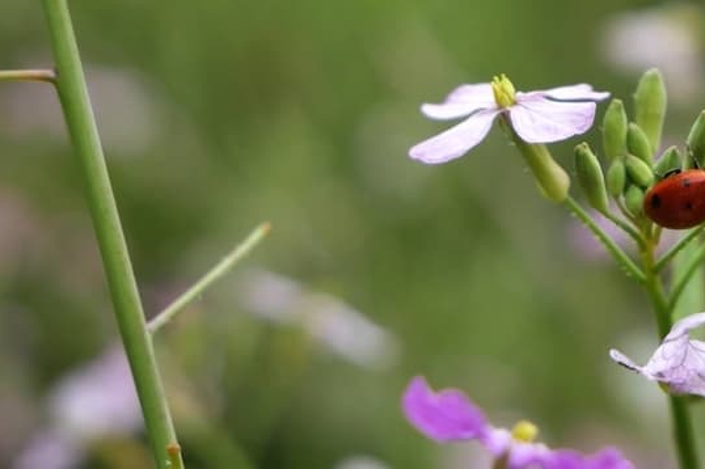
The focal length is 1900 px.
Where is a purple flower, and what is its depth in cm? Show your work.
Position in the image: (519, 108)
Opposite edges: (409, 150), (606, 97)
Size in the image = sqrt((606 - 409)**2 + (150 - 97)**2) = 204 px
Real size ~ 1.5 cm
Depth = focal length * real size / size in the image = 1900 * 1.5 / 204 = 14.0 cm
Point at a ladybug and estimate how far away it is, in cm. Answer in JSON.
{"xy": [689, 195], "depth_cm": 13.5}
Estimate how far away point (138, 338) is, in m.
0.135
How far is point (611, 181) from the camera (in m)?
0.141
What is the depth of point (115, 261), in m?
0.135
